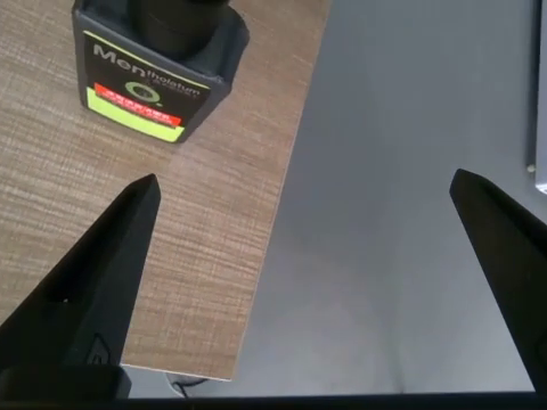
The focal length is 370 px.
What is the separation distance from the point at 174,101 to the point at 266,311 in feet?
3.295

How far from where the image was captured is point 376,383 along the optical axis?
50.56 inches

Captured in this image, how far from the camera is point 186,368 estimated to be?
9.02 inches

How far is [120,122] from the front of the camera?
223 mm

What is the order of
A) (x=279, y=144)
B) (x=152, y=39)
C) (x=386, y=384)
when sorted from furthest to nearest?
(x=386, y=384) > (x=279, y=144) > (x=152, y=39)

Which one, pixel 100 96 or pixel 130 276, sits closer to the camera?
pixel 130 276

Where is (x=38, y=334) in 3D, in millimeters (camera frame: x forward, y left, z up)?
(70, 44, -24)

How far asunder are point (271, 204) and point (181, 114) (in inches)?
4.04

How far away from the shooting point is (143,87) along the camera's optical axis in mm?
170

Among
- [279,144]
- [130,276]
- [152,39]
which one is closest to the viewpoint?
[130,276]

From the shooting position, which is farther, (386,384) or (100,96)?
(386,384)

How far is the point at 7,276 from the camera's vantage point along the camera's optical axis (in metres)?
0.195

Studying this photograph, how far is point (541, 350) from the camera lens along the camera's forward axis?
3.30 inches

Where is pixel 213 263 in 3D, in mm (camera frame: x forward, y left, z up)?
(245, 39, -38)

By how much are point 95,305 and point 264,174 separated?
0.199m

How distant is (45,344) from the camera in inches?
2.67

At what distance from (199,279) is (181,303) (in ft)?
0.060

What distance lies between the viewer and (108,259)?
88mm

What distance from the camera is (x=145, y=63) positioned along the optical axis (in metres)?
0.150

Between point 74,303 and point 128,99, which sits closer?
point 74,303

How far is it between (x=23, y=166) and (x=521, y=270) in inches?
9.14

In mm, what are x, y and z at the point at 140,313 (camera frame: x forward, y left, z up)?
(221, 79, -65)
